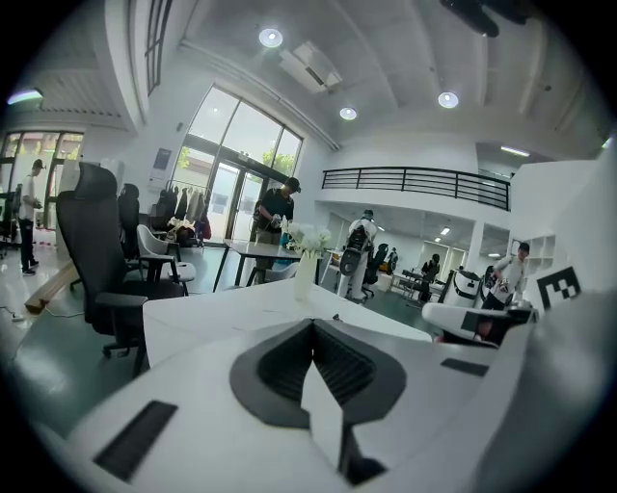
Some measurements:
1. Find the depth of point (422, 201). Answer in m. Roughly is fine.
3.2
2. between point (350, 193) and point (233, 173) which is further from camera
point (350, 193)
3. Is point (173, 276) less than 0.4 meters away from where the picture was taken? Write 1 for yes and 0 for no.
0
